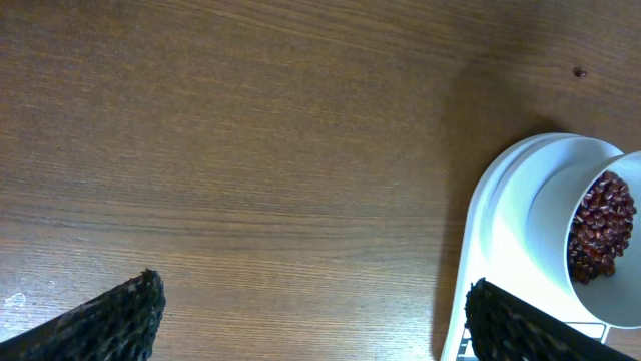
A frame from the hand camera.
Question: How far away from the viewer does point 222,198 sit? Tell me briefly.
Answer: Point 222,198 has a depth from the camera of 250 mm.

Question: Pick the farther one: point 549,327 or point 439,207. Tell me briefly.
Answer: Between point 549,327 and point 439,207, the more distant from the lens is point 439,207.

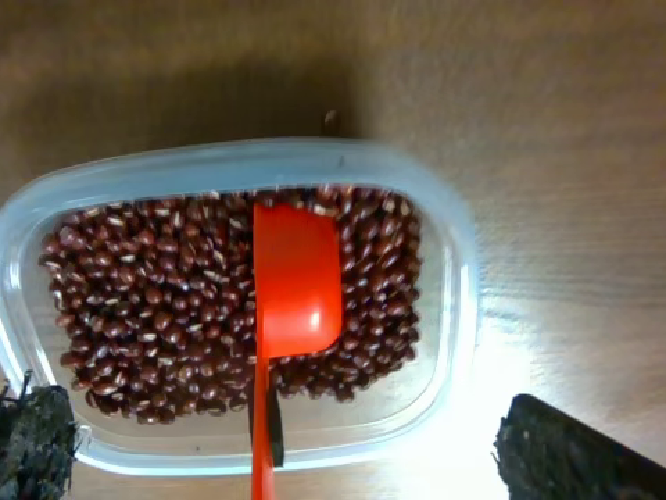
Question: How far away from the viewer does point 554,329 sit? Tell me briefly.
Answer: Point 554,329 has a depth from the camera of 245 mm.

Question: Pick the farther one: point 354,324 or point 138,164. Tell me briefly.
Answer: Between point 354,324 and point 138,164, the more distant from the lens is point 354,324.

